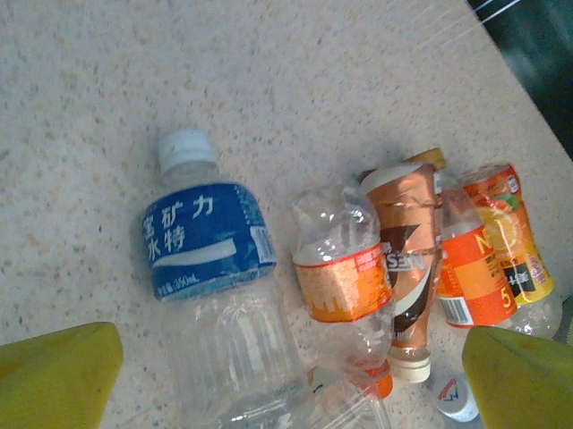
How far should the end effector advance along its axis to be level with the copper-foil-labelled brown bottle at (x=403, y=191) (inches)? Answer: 6.1 inches
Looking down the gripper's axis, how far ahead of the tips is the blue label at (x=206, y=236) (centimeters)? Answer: 7.2 centimeters
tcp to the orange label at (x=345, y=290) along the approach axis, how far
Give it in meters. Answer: 0.101 meters
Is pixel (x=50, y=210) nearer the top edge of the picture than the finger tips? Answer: yes
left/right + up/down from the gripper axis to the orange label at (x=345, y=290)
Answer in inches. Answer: right: 1.3 inches and down: 2.6 inches
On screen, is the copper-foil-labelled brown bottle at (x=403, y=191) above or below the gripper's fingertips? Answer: above
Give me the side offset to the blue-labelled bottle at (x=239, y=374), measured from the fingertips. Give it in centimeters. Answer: left: 2.3 centimeters
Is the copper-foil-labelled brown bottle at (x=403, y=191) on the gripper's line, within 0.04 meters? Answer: no
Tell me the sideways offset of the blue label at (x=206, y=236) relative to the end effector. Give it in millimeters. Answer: left: 40 millimeters
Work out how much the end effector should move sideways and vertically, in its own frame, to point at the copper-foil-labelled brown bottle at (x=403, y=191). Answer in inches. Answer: right: 3.0 inches and down: 0.9 inches
